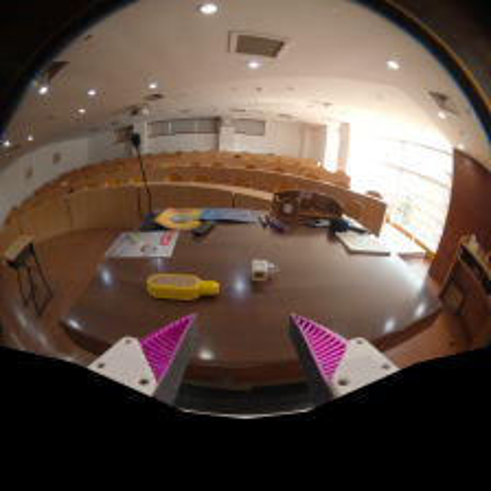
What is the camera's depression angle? about 28 degrees
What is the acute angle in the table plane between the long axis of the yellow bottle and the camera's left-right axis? about 6 degrees
